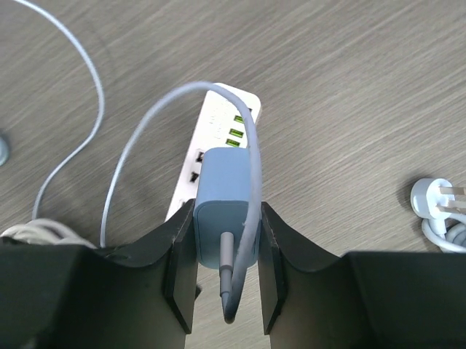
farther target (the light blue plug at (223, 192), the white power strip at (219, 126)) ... The white power strip
